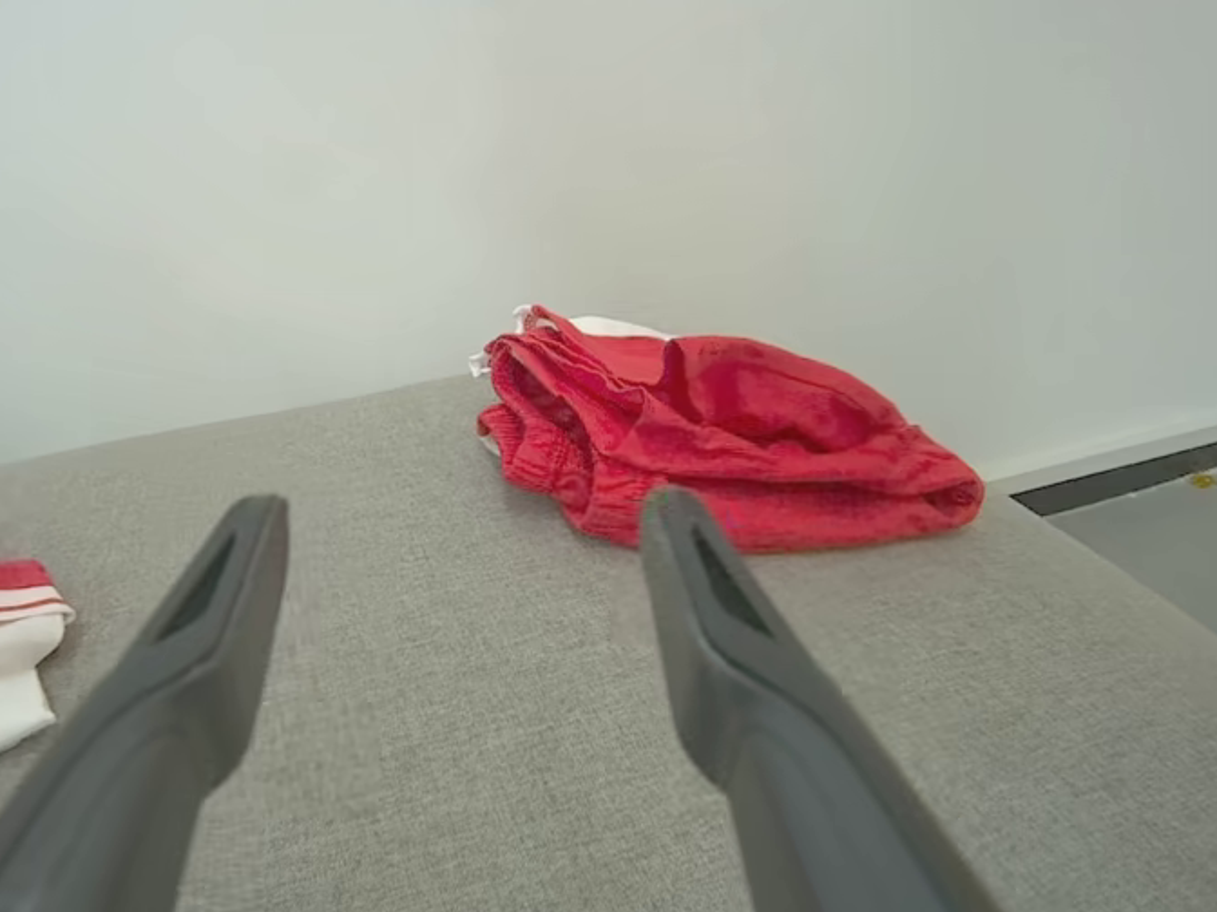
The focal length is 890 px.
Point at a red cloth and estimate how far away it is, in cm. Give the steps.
Pixel: (716, 415)
Edges: (484, 411), (981, 486)
Size in the image = √((981 - 484)² + (486 - 411)²) = 503 px
True size ≈ 19.6 cm
Distance = focal length × true size / size in the image = 890 × 19.6 / 503 = 34.7 cm
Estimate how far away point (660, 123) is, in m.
0.614
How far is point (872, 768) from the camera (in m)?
0.071
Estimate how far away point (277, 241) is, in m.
0.580
